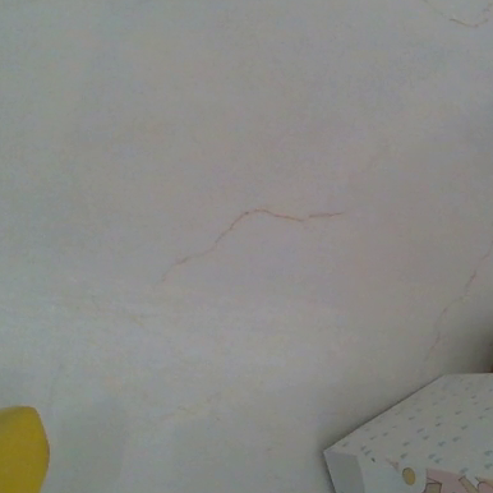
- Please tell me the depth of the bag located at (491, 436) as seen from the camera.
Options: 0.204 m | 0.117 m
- 0.204 m
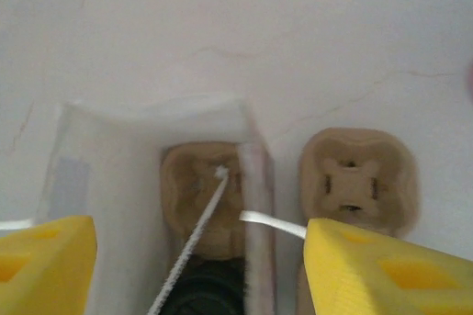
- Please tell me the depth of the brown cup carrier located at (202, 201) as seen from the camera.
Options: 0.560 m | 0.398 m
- 0.398 m
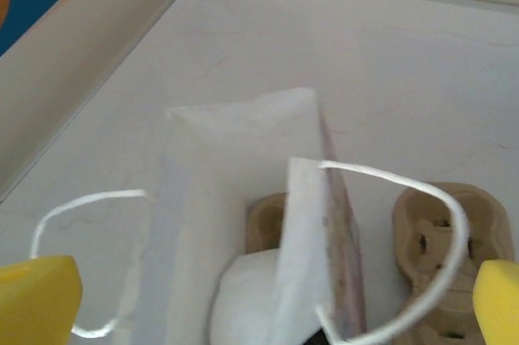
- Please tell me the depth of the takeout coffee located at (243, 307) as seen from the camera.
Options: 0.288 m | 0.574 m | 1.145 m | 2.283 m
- 0.288 m
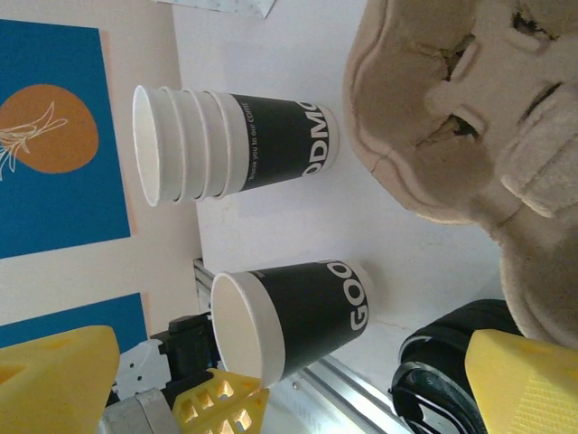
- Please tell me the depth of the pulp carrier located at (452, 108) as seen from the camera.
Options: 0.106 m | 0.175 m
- 0.175 m
